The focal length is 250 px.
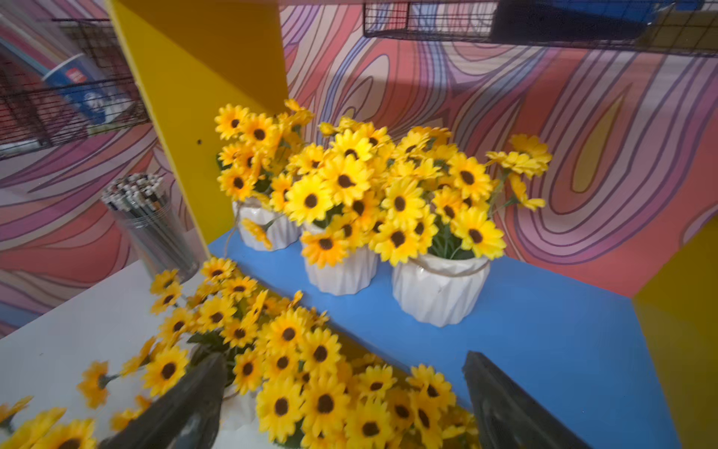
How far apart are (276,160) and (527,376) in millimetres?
317

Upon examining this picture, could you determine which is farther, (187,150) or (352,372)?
(187,150)

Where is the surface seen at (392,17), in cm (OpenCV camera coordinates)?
(7.7, -32.6, 42.6)

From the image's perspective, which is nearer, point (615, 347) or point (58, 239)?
point (615, 347)

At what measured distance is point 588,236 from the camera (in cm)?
43.8

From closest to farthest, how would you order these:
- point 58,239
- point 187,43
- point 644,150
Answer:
1. point 187,43
2. point 644,150
3. point 58,239

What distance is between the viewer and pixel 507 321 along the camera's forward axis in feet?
0.902

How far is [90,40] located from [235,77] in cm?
24.3

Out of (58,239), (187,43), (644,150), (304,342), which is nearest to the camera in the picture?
(304,342)

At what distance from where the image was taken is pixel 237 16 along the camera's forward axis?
308mm

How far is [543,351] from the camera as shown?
0.249m

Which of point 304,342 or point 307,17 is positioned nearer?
point 304,342

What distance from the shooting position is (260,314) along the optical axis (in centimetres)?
27.4

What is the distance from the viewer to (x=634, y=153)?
36.7cm

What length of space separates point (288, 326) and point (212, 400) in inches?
5.91

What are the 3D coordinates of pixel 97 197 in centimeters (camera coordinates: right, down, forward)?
(-48.6, -4.9, 48.8)

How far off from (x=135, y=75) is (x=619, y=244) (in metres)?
0.705

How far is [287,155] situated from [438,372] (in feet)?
0.838

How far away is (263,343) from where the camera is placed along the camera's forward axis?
241mm

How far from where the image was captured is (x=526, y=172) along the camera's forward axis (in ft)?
0.609

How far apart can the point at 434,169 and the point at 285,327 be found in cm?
18.5

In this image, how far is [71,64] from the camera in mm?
323

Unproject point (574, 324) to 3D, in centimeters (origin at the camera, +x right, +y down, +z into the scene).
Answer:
(24.8, 10.3, 27.4)
